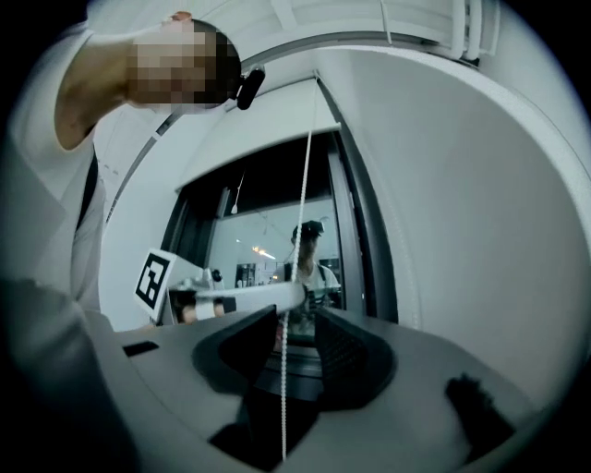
[request] Work out how far pixel (381, 277) is from pixel (170, 240).
A: 22.8 cm B: 40.7 cm C: 72.5 cm D: 12.8 cm
[reply] C
[request] Pick the farther one: pixel (189, 151) or pixel (185, 319).
A: pixel (189, 151) B: pixel (185, 319)
[reply] A
[request] Which has the lower depth value, pixel (244, 301) or pixel (381, 277)?
A: pixel (381, 277) B: pixel (244, 301)
[reply] B
[request] How far is pixel (342, 200) from me, looking through this camera?
A: 53.8 cm B: 31.1 cm
[reply] B
[request] What's the distance from my viewpoint to pixel (170, 240)?
A: 31.4 cm B: 70.1 cm C: 21.0 cm D: 46.9 cm
[reply] D
[request] How far away does pixel (195, 289) sit from the point where this was shot?
A: 39.1 cm B: 20.7 cm C: 10.9 cm
[reply] C
[request] Pixel (342, 200) from pixel (189, 151), distance?
A: 171.8 cm B: 81.1 cm
[reply] B
